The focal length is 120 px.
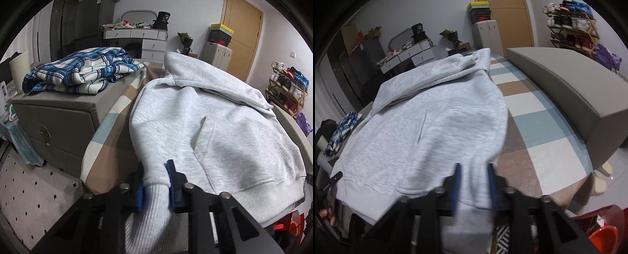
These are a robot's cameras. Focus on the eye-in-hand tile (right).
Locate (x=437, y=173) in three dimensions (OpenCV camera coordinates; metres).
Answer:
(-0.041, 0.041, 0.123)

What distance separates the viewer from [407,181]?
10.8cm

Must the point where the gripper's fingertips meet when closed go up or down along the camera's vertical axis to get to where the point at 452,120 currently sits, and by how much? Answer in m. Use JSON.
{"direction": "up", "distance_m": 0.054}

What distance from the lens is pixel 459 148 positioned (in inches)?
5.41

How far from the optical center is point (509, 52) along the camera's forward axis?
1.129 feet

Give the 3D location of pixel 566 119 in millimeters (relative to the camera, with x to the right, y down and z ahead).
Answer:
(145, -26, 151)

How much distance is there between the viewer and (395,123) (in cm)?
24.0

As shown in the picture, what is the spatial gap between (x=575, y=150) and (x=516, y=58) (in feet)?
1.04

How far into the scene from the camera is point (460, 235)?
0.273ft

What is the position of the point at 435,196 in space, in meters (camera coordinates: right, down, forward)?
(-0.026, 0.041, 0.071)

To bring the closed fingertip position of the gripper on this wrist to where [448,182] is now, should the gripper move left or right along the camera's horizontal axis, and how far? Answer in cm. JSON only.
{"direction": "left", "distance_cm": 2.2}

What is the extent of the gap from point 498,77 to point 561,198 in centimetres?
29.5

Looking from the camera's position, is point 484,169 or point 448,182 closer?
point 448,182

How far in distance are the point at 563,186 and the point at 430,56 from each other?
183.2cm

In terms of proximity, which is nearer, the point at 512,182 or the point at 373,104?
the point at 512,182

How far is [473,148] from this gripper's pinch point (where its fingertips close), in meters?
0.02

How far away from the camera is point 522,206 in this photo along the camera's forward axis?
0.06 meters

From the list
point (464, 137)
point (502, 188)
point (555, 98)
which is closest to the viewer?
point (502, 188)

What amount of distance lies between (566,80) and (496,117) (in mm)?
134

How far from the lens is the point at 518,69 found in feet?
1.00

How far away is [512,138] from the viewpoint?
0.508 ft

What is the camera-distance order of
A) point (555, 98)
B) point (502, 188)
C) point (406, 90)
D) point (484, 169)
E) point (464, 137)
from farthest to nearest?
point (406, 90), point (555, 98), point (464, 137), point (484, 169), point (502, 188)

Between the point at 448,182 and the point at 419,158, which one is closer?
the point at 448,182

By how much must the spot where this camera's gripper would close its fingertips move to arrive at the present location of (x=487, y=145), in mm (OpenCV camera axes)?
(13, -25, 7)

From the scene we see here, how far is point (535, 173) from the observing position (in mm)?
116

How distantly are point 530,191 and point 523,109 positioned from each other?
131mm

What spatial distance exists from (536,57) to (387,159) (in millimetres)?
393
